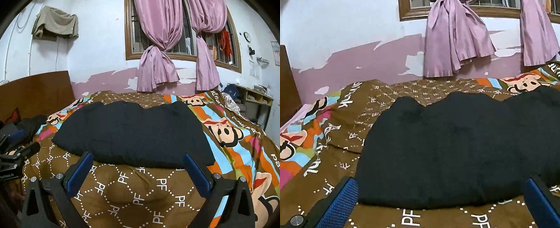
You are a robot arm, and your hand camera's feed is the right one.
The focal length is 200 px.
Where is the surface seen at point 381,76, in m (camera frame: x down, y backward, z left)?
(-0.248, -1.284, 0.258)

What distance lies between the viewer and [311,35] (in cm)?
113.0

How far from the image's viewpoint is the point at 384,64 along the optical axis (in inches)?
49.57

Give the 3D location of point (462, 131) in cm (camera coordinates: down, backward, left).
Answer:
(2.7, -29.9, -6.5)

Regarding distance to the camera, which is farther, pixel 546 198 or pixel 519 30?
pixel 519 30

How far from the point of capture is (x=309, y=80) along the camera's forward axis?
48.85 inches

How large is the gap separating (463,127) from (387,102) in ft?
2.012

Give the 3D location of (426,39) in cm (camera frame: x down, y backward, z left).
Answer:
(-47.7, -119.1, -3.4)

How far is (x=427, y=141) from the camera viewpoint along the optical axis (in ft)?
0.969

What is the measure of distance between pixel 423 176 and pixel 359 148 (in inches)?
9.76

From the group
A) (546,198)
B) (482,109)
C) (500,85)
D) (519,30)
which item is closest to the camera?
(546,198)

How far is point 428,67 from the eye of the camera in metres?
1.238

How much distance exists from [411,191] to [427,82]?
0.951 m

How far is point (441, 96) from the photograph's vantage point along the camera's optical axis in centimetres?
93.2

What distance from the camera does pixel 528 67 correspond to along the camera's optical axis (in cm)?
129.2

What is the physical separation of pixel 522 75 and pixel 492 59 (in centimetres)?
25.3

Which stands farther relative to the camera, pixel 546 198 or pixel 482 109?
pixel 482 109

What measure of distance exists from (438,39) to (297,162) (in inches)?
40.66

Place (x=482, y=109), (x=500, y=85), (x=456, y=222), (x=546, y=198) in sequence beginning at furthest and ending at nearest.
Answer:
(x=500, y=85) → (x=482, y=109) → (x=456, y=222) → (x=546, y=198)

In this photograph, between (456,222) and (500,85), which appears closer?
(456,222)

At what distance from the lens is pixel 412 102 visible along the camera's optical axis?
0.428 meters

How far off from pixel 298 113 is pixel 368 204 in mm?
1091

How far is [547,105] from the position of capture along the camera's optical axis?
367 millimetres
